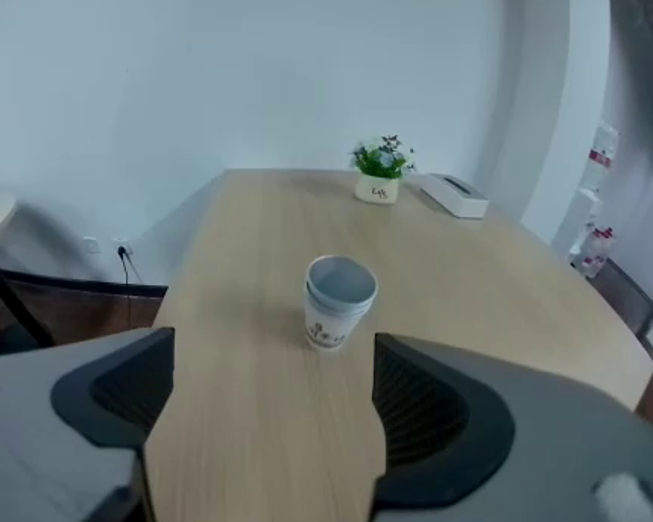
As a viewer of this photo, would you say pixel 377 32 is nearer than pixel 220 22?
No

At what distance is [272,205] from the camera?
1.854ft

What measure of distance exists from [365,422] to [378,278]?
0.777 feet

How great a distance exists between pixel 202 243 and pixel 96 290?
4.000 feet

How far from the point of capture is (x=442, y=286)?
0.426 m

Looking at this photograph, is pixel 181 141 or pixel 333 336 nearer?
pixel 333 336

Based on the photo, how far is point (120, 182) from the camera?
62.9 centimetres

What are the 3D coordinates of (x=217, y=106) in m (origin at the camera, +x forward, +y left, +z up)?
(0.576, 0.332, 0.497)

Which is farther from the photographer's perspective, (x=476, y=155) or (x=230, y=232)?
(x=476, y=155)

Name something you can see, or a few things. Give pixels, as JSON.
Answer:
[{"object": "cup", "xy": [337, 301]}]

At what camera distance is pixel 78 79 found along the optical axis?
339mm

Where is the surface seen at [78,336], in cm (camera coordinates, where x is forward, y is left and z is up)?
(75.4, 124.4, -46.9)

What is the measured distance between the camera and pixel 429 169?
2.898 feet

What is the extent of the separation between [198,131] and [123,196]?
439mm

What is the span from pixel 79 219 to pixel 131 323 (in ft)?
1.971

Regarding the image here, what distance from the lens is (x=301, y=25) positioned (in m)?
0.478

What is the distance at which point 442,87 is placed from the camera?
683mm

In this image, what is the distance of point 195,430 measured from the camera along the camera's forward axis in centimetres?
18.5
